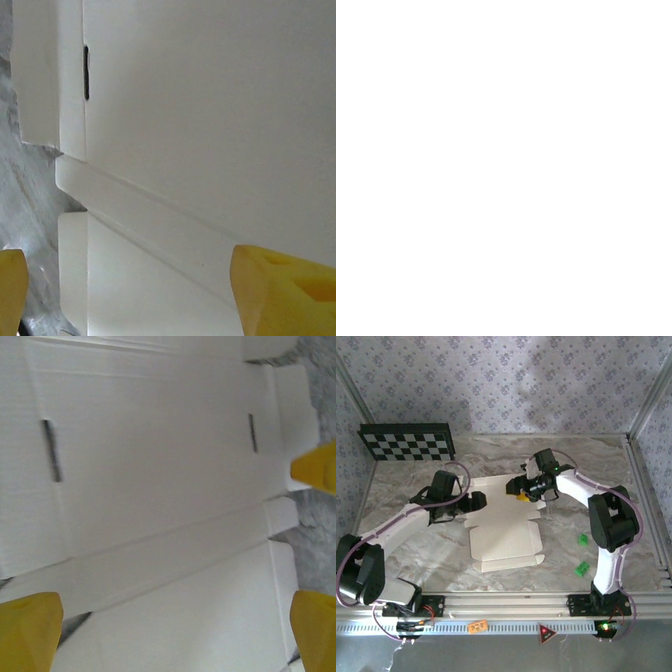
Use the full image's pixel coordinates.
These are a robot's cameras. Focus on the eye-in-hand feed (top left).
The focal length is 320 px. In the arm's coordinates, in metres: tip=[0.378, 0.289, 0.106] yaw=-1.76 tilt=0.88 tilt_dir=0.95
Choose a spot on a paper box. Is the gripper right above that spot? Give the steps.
Paper box: at (229, 95)
Going straight down, the gripper lands at: (258, 201)
Error right in the image ≈ -0.016 m
Error up in the image ≈ 0.051 m
Image right, in the arm's axes = (cos(yaw), sin(yaw)) = (cos(-1.76), sin(-1.76)) = (-0.188, -0.982)
Image up, in the arm's axes = (-sin(yaw), cos(yaw)) = (0.982, -0.188)
Move = error right · image right + error up · image up = -0.016 · (-0.188, -0.982) + 0.051 · (0.982, -0.188) = (0.053, 0.006) m
Goal = tip + move = (0.378, 0.289) + (0.053, 0.006) = (0.431, 0.295) m
Distance to move = √(0.053² + 0.006²) = 0.053 m
Lined up (within 0.02 m)? 0.053 ≥ 0.02, so no
